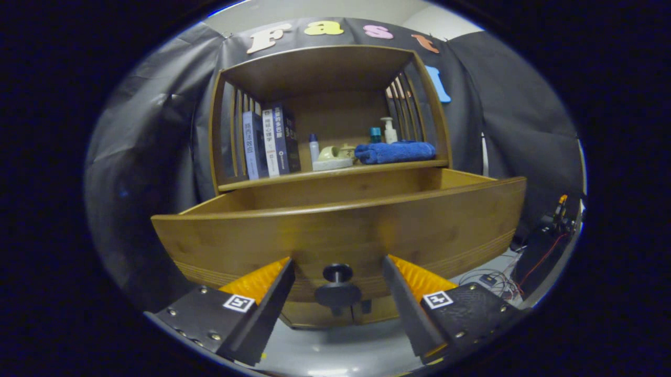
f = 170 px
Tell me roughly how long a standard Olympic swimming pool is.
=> A standard Olympic swimming pool is 50 meters long.
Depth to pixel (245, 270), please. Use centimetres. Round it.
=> 15
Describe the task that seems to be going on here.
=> The gripper seems to be opening or closing the drawer of a wooden cabinet.
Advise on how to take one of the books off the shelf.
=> Grip the book firmly by both sides of its spine and slide it straight out, taking care not to topple the ones next to it.
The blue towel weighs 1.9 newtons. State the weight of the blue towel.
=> The blue towel weighs 1.9 newtons.
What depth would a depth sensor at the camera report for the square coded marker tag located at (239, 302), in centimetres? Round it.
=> 6
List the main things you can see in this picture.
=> There is a wooden cabinet with an open drawer, some books, a few bottles, a rolled blue towel, colorful letters on a dark backdrop, some cables and two gripper fingers.
